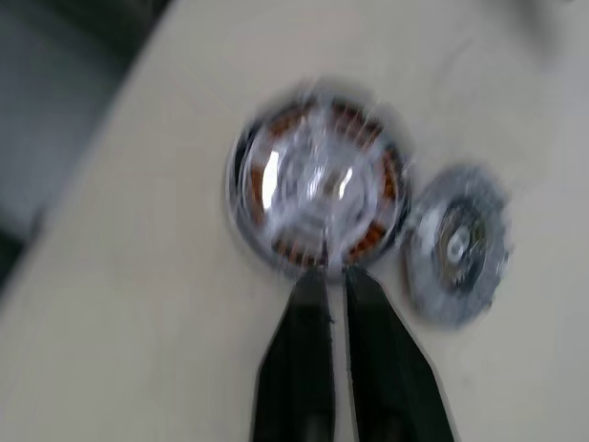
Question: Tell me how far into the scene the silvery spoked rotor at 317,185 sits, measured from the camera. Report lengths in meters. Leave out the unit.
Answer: 0.173

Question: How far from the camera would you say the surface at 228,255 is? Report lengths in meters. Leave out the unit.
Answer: 0.168

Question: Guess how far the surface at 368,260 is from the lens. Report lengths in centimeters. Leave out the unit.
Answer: 18.0

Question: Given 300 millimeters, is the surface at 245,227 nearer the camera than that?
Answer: Yes.

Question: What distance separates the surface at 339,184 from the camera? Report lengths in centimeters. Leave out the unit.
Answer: 17.6

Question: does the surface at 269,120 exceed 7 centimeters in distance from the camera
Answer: Yes.

